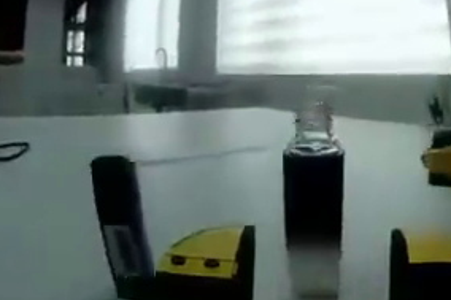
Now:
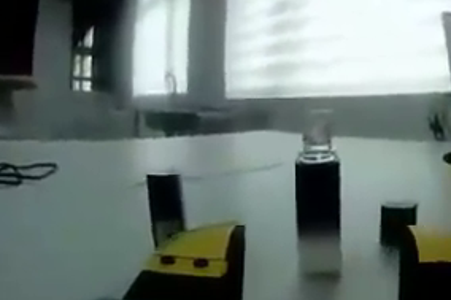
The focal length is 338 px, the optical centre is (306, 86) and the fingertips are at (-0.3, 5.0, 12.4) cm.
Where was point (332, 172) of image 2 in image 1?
[334, 165]
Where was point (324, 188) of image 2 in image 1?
[323, 183]
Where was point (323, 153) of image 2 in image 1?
[321, 142]
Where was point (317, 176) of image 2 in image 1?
[313, 170]
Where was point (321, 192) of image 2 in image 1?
[316, 186]
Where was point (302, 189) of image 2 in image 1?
[293, 183]
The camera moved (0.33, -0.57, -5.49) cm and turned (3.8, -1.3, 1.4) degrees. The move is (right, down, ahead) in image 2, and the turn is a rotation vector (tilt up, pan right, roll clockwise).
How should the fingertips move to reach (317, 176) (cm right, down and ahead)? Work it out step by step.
Match in image 1: (313, 170)
Lens distortion: small
Without the rotation = (313, 170) rotated by (-3.8, 1.3, -1.4) degrees = (323, 194)
Parallax in y = 194 - 176 = 18 px
Pixels from centre = 194 - 86 = 108 px
Depth = (focal length * move down - pixels from centre * move ahead) / parallax = (338 * (-0.57) - 108 * (-5.49)) / 18 = (-192.66 - (-592.92)) / 18 = 400.26 / 18 = 22.2 cm
Right of the camera ~ 0.8 cm
Down from the camera ~ 6.1 cm
From the fingertips = (right, down, depth) - fingertips = (0.8, 6.1, 22.2) - (-0.3, 5.0, 12.4) = (1.1, 1.1, 9.8) cm
Between the fingers? no
